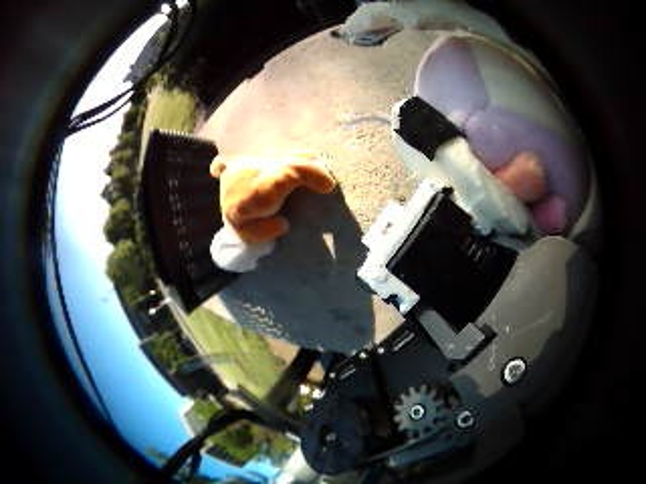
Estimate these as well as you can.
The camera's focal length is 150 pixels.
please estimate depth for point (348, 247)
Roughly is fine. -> 19 cm
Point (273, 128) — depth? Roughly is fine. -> 19 cm
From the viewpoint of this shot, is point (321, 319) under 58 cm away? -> Yes
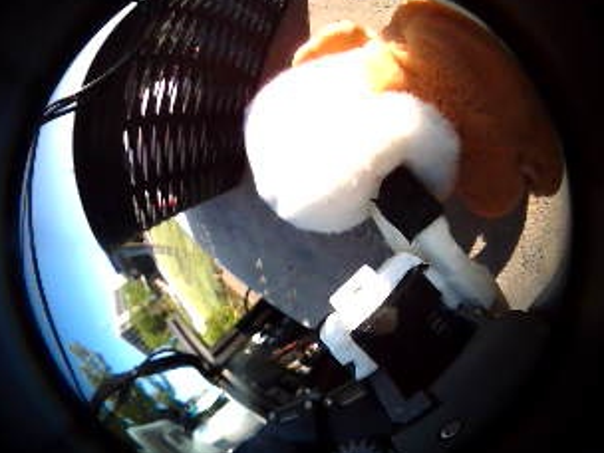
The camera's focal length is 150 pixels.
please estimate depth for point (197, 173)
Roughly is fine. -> 10 cm
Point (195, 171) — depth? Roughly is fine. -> 10 cm
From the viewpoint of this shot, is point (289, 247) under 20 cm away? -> Yes
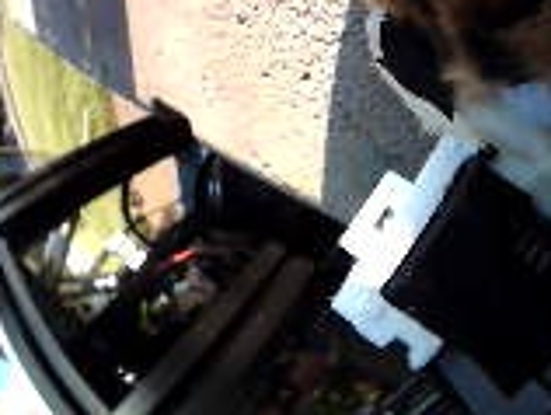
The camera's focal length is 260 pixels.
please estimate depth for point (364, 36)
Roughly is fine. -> 7 cm
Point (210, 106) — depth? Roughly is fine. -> 13 cm
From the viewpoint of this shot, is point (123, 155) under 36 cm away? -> Yes
